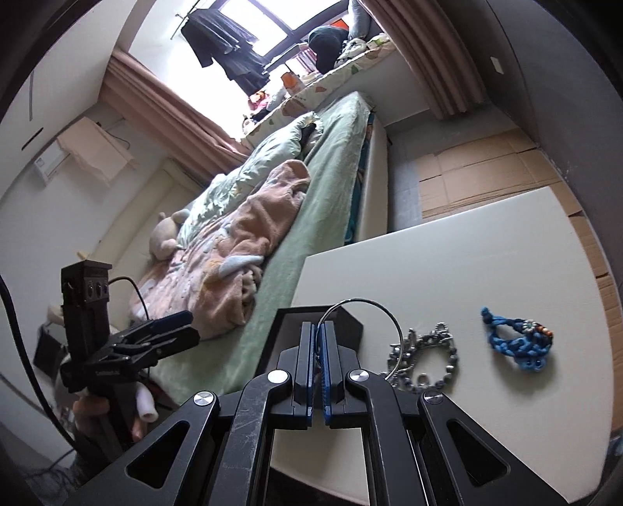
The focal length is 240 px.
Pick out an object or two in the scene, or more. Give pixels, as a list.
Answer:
- thin silver ring (388, 312)

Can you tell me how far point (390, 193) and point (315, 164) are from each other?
55.9 cm

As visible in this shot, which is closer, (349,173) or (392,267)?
(392,267)

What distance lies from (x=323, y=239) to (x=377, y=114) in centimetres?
141.0

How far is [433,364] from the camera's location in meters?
0.208

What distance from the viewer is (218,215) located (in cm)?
108.8

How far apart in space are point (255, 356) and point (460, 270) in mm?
342

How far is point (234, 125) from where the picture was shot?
194.6 cm

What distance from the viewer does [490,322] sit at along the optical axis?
182mm

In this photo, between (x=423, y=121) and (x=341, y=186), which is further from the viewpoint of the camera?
(x=423, y=121)

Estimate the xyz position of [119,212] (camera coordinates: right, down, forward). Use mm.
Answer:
(-1880, -531, 1696)

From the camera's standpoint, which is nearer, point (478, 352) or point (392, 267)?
point (478, 352)

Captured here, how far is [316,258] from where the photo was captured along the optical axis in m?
0.443

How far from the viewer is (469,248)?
24.9 cm

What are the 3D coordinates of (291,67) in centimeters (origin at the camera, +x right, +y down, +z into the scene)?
(-23.6, -202.4, 178.4)

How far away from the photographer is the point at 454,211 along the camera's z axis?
0.828 metres

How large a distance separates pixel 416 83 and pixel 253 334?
1.698 meters

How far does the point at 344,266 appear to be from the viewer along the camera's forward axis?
38.2cm
